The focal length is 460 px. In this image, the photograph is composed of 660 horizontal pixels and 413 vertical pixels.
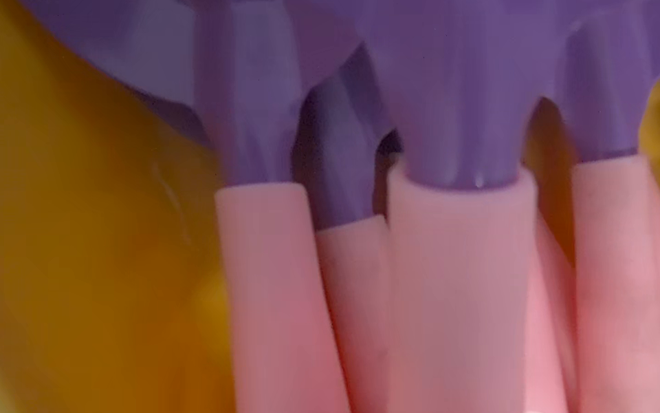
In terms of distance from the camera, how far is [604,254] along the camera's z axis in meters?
0.093

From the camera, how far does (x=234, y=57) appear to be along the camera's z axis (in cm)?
9.0

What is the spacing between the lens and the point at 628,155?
0.297 feet

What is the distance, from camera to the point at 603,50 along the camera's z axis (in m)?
0.089

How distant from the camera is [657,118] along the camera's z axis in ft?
0.396

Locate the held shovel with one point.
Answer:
(456, 318)

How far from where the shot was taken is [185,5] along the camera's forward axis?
3.71 inches

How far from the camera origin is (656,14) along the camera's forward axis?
0.285 feet

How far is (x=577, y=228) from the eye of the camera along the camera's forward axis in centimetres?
9.9
